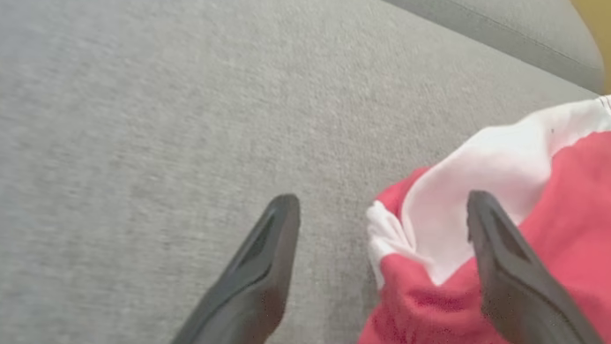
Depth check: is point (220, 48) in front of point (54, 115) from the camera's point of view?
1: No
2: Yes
1
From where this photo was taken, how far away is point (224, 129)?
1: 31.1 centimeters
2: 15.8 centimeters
2
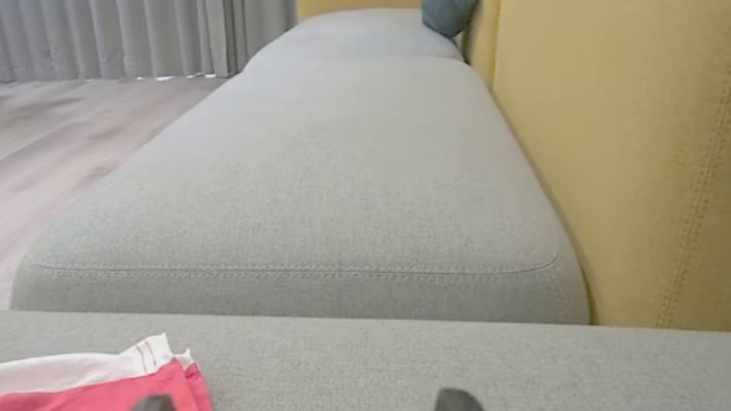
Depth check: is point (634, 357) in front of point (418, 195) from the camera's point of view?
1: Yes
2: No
1
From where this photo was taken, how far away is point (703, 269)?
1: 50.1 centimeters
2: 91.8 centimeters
1
